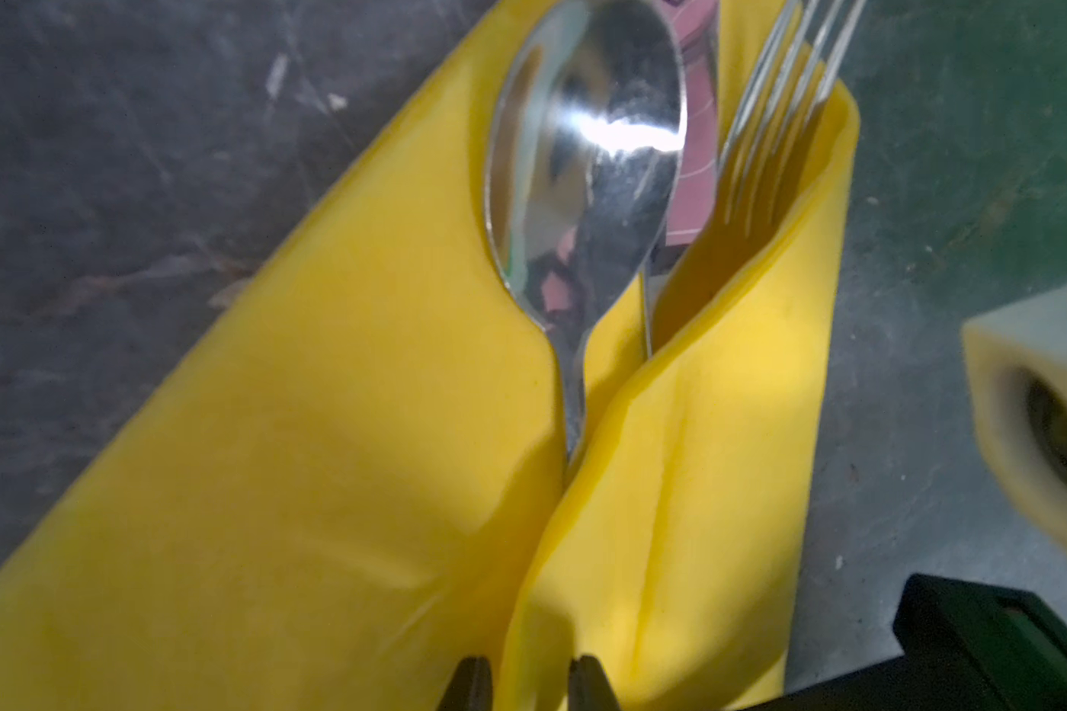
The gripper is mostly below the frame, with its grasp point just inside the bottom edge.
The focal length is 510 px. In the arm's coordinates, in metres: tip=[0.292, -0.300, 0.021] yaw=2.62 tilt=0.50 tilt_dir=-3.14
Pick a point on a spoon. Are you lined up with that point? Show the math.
Spoon: pixel (584, 153)
Where the gripper would land: (521, 691)
Error right in the picture ≈ 0.011 m
Error up in the picture ≈ 0.088 m
Picture right, in the arm's axes = (cos(yaw), sin(yaw)) = (cos(2.62), sin(2.62)) = (-0.867, 0.498)
Picture up, in the arm's axes = (-sin(yaw), cos(yaw)) = (-0.498, -0.867)
Move = error right · picture right + error up · picture up = 0.011 · (-0.867, 0.498) + 0.088 · (-0.498, -0.867) = (-0.053, -0.071) m
Target = tip + move = (0.292, -0.300) + (-0.053, -0.071) = (0.239, -0.371) m
Distance to move = √((-0.053)² + (-0.071)²) = 0.089 m
Lined up (within 0.02 m)? 0.089 ≥ 0.02, so no
